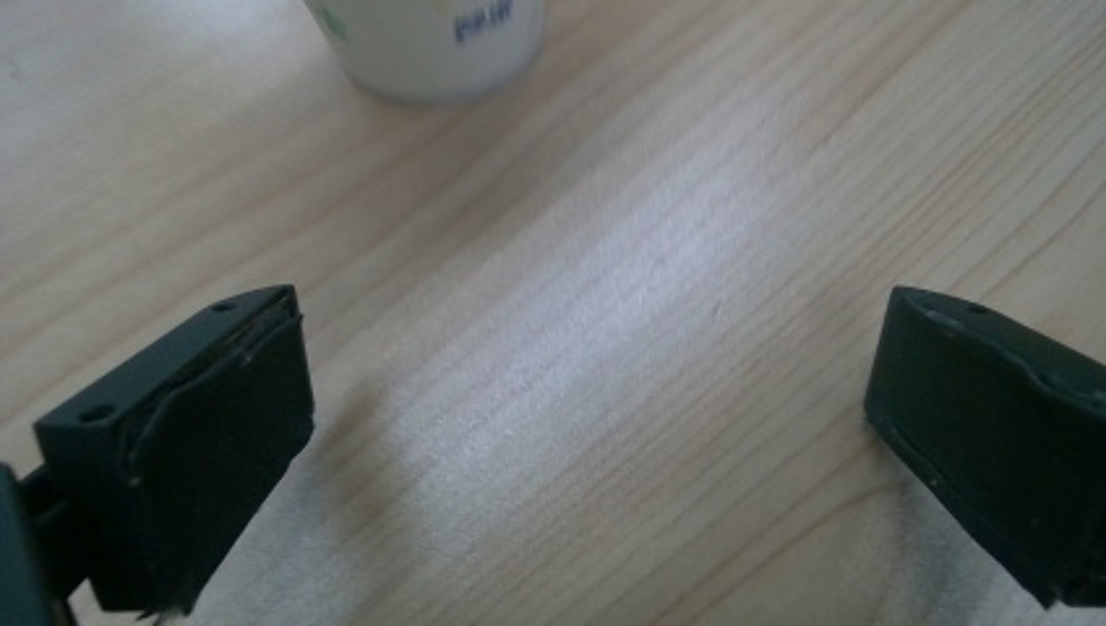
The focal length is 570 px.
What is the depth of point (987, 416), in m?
0.066
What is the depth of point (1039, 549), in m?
0.061
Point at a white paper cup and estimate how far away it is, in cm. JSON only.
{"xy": [429, 50], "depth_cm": 11.8}
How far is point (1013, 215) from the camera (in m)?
0.113
